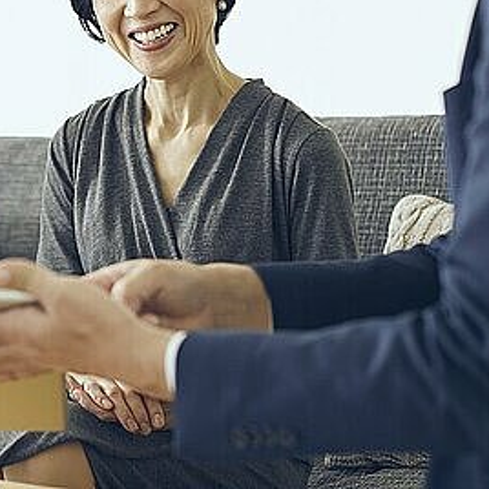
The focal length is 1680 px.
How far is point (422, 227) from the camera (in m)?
2.686
